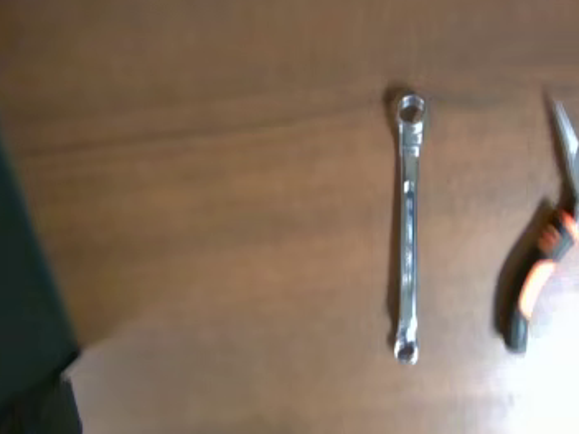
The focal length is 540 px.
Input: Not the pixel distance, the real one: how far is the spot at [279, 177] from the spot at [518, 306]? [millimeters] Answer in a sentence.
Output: The straight-line distance between the spot at [279, 177] and the spot at [518, 306] is 165 millimeters.
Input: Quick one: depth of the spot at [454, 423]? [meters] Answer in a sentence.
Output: The spot at [454, 423] has a depth from the camera of 0.352 meters.
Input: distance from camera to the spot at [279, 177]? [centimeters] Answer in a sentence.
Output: The spot at [279, 177] has a depth from the camera of 33.1 centimeters.
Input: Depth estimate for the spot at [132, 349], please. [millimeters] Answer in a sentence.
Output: Looking through the camera, the spot at [132, 349] is about 368 millimeters away.
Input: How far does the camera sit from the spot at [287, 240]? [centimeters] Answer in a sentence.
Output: From the lens, the spot at [287, 240] is about 33.9 centimeters away.
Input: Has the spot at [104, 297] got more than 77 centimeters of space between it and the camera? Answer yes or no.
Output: no
